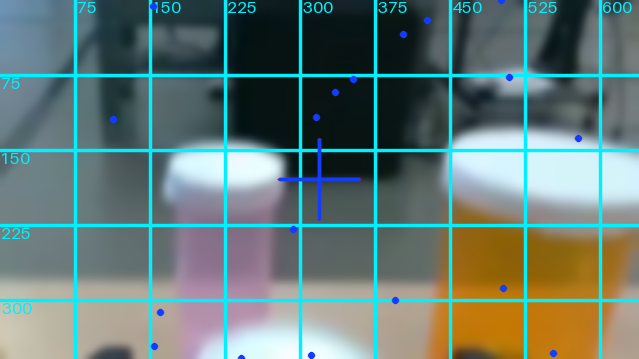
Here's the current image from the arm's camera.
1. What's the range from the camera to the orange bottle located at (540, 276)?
0.17 m
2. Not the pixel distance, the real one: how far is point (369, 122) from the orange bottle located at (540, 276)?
2.38 m
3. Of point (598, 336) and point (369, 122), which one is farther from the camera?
point (369, 122)
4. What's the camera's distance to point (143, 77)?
3.57 m
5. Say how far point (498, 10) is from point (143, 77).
1.86 m
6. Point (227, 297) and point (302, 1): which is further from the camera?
point (302, 1)
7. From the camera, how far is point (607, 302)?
0.18 m
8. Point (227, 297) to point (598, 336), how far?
0.09 m
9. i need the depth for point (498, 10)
4.11 m
